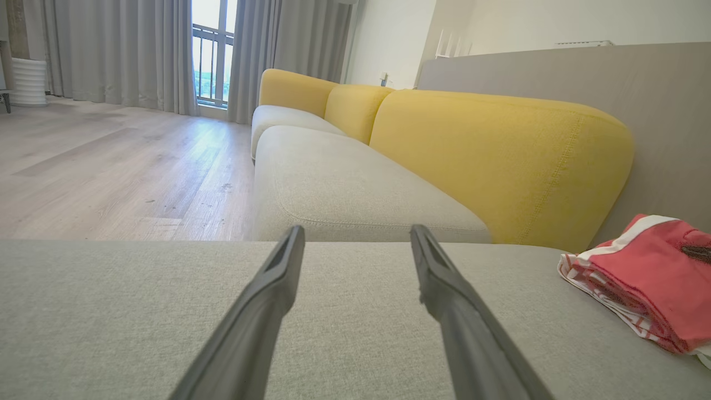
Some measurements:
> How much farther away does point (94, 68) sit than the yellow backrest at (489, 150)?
~178.9 cm.
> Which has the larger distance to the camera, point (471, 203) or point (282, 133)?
Point (282, 133).
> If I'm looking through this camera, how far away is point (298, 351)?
~19.1 cm.
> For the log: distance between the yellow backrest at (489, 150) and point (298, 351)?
~78.2 cm.
